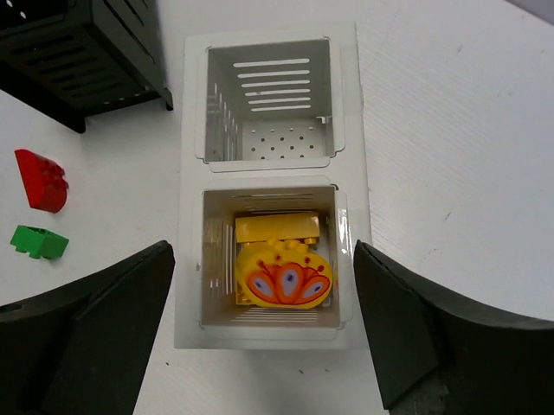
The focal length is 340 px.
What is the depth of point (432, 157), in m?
0.311
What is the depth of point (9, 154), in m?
0.366
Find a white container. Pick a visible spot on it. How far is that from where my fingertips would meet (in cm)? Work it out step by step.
Where the fingertips would meet: at (262, 250), depth ≈ 14.9 cm
White container: at (272, 98), depth ≈ 27.2 cm
Forward = object depth - fingertip depth = 27.2 - 14.9 = 12.3 cm
Right of the fingertips ≈ 0.2 cm
Down from the fingertips ≈ -10.8 cm
Distance = √(forward² + right² + down²) = √(12.3² + 0.2² + (-10.8)²) = 16.4 cm
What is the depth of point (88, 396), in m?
0.085
